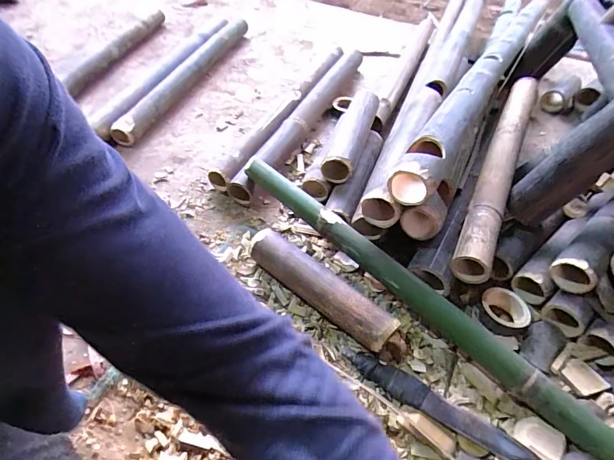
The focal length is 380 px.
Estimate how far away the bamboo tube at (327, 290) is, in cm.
59.5
